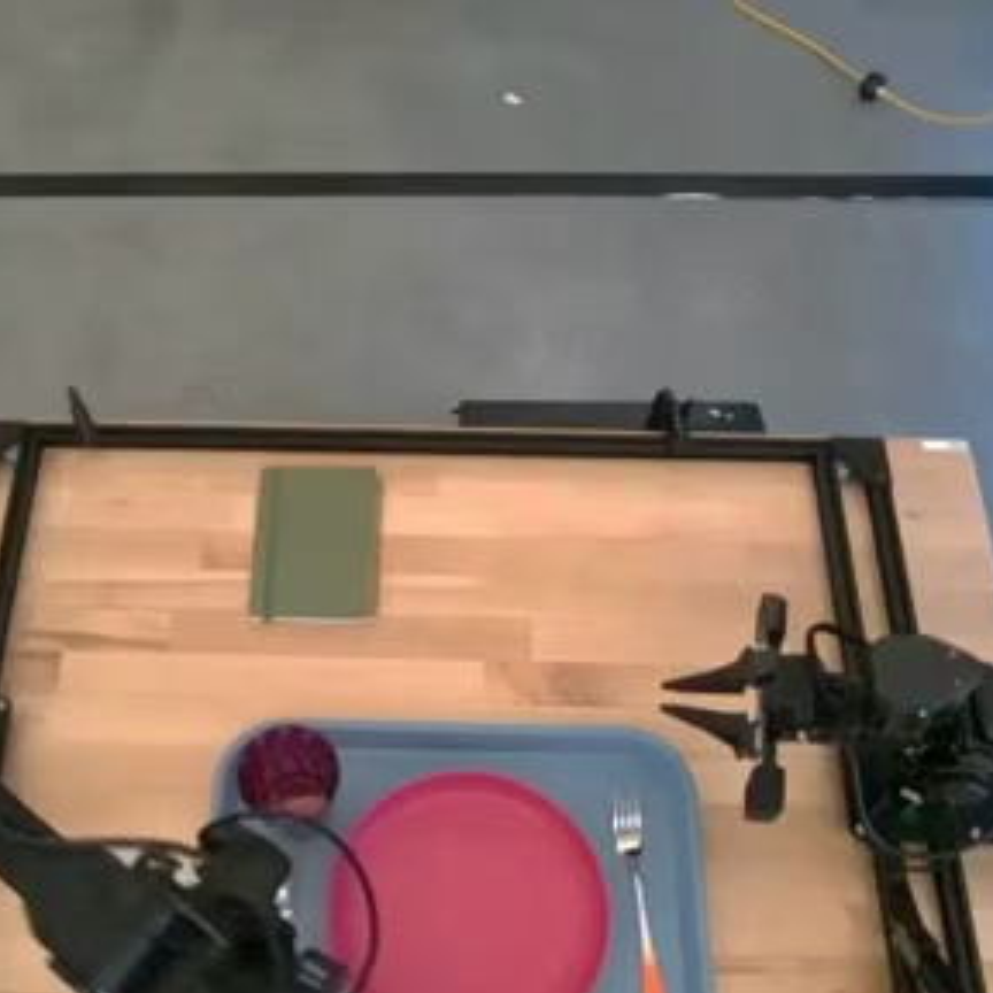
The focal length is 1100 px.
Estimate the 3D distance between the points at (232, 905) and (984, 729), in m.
0.586
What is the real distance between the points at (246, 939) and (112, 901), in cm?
16.1
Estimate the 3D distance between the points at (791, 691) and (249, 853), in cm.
42.4
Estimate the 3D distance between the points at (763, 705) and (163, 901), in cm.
53.0
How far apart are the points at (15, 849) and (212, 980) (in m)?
0.143
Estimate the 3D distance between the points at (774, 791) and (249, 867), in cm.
41.5
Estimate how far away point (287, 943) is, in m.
0.786
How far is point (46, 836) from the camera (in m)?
0.632
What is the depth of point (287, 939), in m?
0.783
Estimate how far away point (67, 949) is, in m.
0.614
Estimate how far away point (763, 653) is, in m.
0.913
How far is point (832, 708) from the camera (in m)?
0.879
